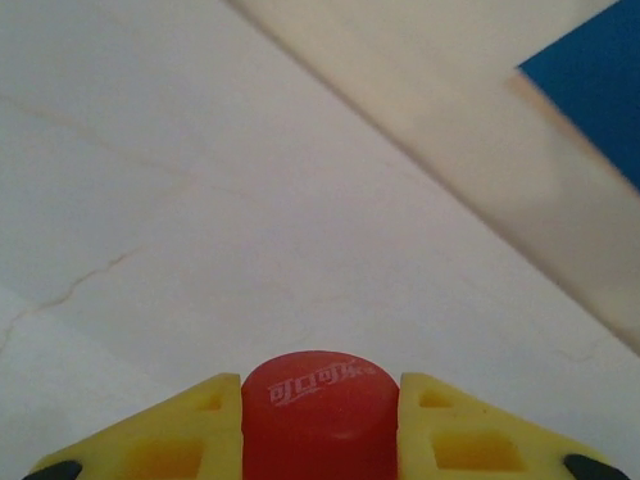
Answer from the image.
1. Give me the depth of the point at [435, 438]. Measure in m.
Around 0.071 metres.
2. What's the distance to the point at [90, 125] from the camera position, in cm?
30.6 centimetres, roughly.
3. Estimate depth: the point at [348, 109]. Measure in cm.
Depth: 43.5 centimetres.
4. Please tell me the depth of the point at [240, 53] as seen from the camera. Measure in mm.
About 387 millimetres from the camera.
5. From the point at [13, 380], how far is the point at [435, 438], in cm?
Around 24.9 centimetres.
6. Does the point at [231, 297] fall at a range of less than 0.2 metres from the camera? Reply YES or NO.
NO
